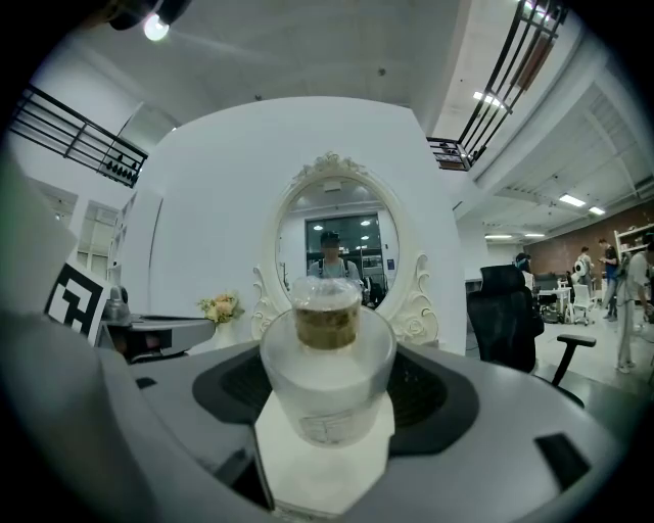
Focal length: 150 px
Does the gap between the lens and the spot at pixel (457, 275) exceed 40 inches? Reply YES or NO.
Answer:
NO.
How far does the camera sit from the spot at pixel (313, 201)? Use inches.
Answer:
23 inches.
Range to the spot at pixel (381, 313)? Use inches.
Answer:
18 inches.
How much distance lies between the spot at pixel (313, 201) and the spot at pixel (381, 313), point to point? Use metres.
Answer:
0.48 metres.
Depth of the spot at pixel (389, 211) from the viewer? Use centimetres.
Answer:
51 centimetres.
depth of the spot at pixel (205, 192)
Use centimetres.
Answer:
63 centimetres.
